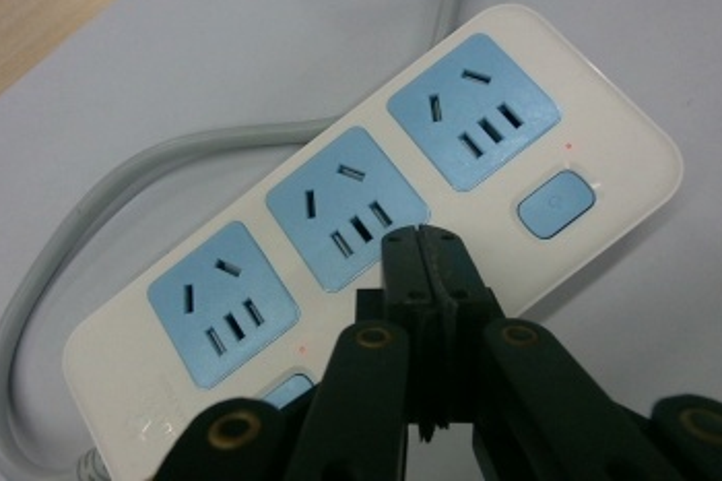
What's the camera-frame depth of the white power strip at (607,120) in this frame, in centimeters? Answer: around 11.1 cm
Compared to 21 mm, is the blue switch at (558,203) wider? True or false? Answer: false
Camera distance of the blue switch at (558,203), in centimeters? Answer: around 11.0 cm
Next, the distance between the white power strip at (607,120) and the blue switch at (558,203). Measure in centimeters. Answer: around 2.5 cm
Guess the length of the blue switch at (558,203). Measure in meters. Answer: around 0.018 m
